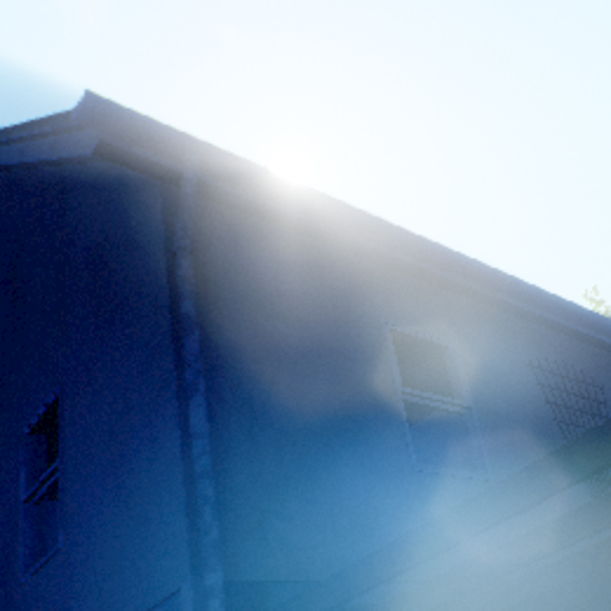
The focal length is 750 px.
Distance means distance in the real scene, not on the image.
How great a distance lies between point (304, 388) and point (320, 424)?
32cm

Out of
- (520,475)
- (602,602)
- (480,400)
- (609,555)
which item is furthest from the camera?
(480,400)

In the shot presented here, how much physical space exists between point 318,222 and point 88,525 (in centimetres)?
324

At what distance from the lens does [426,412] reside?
10454 mm

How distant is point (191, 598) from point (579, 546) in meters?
4.26

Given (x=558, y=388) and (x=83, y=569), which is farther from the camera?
(x=558, y=388)

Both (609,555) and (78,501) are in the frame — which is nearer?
(609,555)

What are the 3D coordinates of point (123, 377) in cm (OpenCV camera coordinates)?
(-138, 60, 626)

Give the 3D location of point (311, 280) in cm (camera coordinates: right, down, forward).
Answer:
(8, -19, 691)

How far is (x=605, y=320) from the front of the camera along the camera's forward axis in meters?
9.17

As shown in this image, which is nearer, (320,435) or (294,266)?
(320,435)

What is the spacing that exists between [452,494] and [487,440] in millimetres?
941

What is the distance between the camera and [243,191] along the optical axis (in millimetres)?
6783

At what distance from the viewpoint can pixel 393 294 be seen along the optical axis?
7527 millimetres

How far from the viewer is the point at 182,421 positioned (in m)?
5.29

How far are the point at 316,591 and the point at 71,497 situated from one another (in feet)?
10.6

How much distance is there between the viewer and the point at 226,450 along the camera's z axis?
17.5 ft

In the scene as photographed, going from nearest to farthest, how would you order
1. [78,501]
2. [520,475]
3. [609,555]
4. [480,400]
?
[520,475]
[609,555]
[78,501]
[480,400]

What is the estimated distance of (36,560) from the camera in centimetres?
728

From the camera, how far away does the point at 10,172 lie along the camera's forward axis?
1082 cm

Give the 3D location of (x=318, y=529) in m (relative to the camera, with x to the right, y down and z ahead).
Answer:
(0.09, 1.63, 5.37)

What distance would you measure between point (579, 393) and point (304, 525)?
4.74 meters

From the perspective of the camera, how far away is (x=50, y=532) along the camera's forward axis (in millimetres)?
10852
